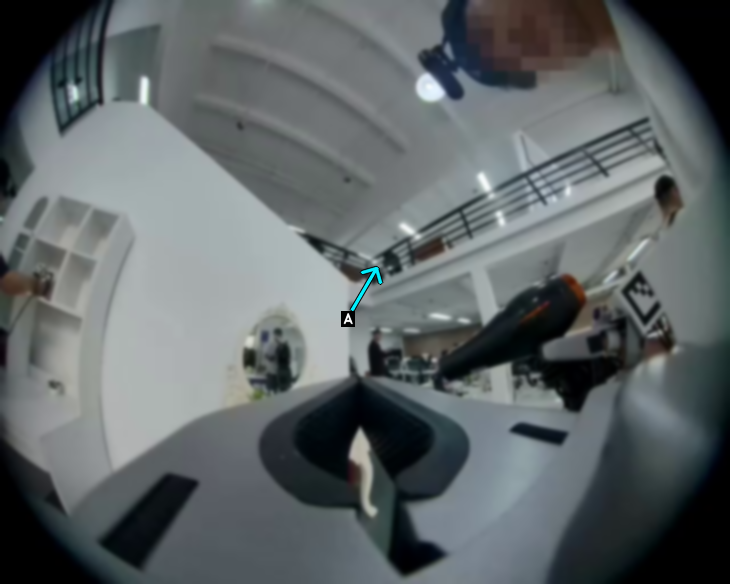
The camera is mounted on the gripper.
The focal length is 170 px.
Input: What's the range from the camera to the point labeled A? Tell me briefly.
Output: Looks like 4.58 m.
